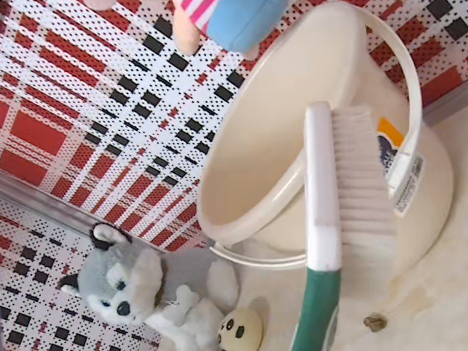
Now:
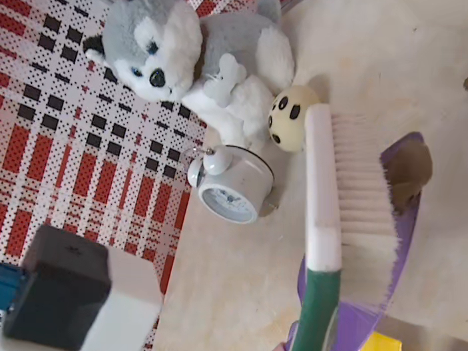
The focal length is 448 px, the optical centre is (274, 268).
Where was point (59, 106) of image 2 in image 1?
[26, 322]
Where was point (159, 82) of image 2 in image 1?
[125, 311]
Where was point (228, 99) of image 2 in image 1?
[183, 320]
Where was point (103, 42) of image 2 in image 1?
[78, 281]
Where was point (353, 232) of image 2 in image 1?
out of view
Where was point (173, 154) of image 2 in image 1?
out of view
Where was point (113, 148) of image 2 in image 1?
out of view
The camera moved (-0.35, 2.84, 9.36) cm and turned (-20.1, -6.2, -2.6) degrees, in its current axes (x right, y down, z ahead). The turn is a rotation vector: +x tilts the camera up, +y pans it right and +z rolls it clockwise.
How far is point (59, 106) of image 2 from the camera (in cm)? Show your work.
Match in image 1: (26, 322)
Lens distortion: small, but non-square pixels can throw off triangulation
Depth ≈ 71.1 cm
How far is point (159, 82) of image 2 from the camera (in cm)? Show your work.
Match in image 1: (125, 311)
Lens distortion: small, but non-square pixels can throw off triangulation
Depth ≈ 49.0 cm
